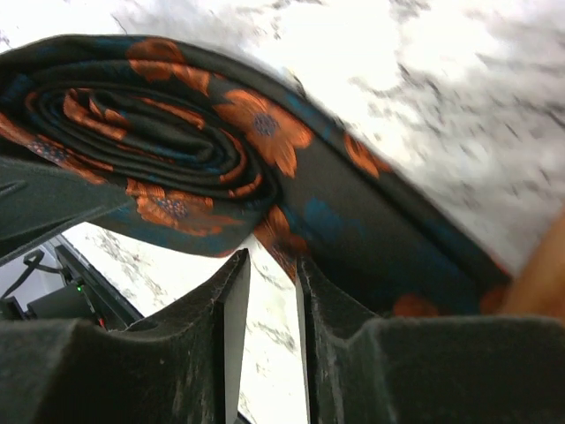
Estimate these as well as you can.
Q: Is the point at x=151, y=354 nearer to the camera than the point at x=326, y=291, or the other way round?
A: The point at x=151, y=354
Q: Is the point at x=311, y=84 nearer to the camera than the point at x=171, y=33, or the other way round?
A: The point at x=311, y=84
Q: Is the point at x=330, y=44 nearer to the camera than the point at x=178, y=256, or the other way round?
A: The point at x=330, y=44
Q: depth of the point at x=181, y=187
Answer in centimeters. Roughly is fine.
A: 13cm
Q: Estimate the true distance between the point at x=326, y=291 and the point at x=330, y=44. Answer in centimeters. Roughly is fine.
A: 8cm
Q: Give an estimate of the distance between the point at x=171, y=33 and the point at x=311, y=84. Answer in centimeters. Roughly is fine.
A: 8cm
